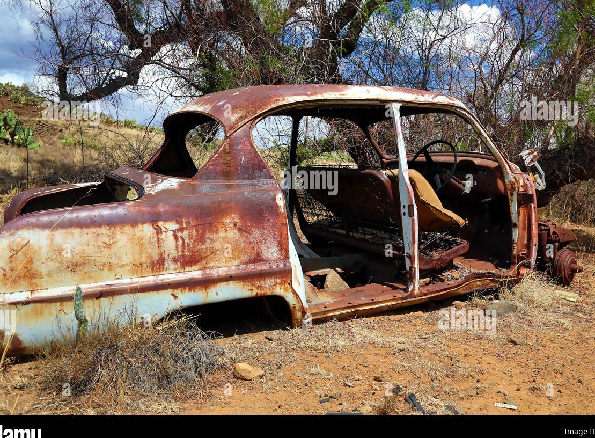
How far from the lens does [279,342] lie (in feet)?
11.1

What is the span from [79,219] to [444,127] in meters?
6.50

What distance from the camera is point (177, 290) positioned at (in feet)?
9.79

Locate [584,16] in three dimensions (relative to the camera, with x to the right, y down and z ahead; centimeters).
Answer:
(402, -283, 677)

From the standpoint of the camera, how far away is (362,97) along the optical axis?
3744 millimetres

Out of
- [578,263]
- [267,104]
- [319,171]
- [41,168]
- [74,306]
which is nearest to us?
[74,306]

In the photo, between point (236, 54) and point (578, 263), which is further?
point (236, 54)

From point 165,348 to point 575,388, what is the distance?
8.08ft

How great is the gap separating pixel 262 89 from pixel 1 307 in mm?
2136

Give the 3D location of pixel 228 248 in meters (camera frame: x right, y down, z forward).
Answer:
(-0.44, 0.18, 3.14)

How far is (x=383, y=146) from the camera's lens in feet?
27.0

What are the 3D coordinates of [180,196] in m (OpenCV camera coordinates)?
(-0.72, -0.14, 3.05)

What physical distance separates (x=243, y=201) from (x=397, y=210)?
4.76 ft

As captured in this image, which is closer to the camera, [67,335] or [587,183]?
[67,335]

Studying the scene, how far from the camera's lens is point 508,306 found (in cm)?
432

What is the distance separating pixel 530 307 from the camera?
434 cm

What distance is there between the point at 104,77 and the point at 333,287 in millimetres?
6136

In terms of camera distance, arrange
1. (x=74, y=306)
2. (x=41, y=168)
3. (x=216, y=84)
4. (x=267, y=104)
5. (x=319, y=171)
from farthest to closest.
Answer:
(x=41, y=168) → (x=216, y=84) → (x=319, y=171) → (x=267, y=104) → (x=74, y=306)

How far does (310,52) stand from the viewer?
811cm

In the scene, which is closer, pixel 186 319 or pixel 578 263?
pixel 186 319

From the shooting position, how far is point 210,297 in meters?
3.08

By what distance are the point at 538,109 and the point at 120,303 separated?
715 centimetres
